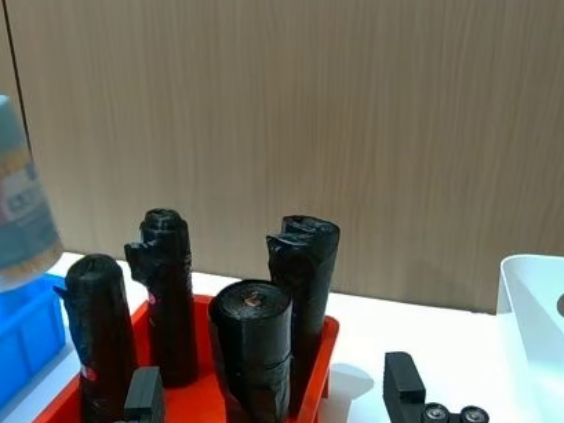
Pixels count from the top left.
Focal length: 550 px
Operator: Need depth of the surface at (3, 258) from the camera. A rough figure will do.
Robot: Around 9 in.
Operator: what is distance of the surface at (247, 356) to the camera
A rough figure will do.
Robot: Around 12 in.
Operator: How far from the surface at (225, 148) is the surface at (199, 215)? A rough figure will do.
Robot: Around 4 in.
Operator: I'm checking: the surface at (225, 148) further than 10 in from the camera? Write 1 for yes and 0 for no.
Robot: 1
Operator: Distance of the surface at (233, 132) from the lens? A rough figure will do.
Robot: Around 24 in.
